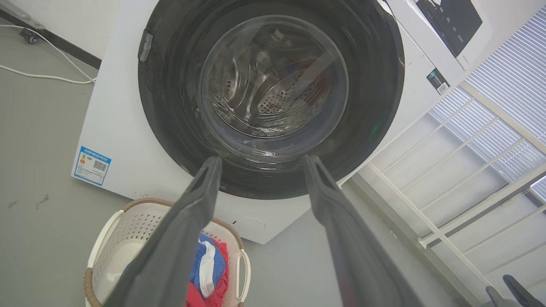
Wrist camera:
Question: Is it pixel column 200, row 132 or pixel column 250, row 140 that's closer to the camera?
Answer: Pixel column 200, row 132.

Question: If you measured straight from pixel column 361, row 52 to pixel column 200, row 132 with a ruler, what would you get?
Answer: ~13.8 inches.

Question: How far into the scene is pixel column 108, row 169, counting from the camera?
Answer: ~19.9 inches.

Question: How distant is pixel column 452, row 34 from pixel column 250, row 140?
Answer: ~18.7 inches.

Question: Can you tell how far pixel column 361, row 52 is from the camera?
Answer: ~14.2 inches.

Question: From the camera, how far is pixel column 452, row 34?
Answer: ~15.3 inches.

